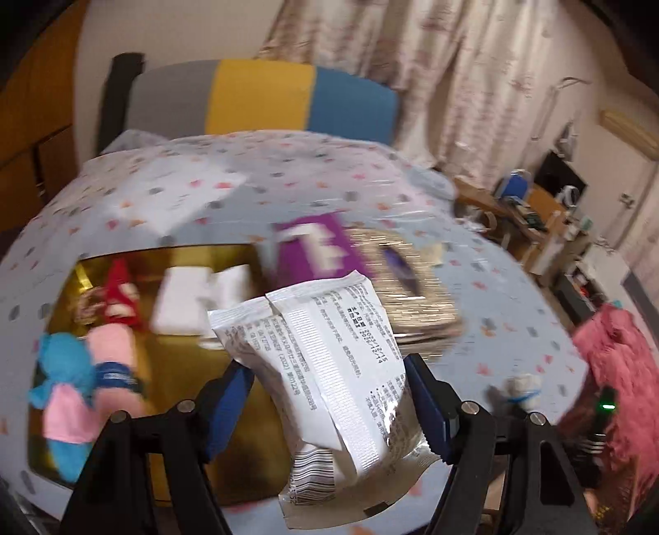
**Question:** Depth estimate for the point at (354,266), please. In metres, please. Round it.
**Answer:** 0.19 m

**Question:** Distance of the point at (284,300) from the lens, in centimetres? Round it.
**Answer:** 12 cm

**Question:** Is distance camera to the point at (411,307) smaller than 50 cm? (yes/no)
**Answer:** yes

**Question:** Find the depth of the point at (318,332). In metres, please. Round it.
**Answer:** 0.11 m

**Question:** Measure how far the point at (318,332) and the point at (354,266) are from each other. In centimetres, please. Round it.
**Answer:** 9 cm

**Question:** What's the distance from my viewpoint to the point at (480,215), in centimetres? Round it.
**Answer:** 114 cm

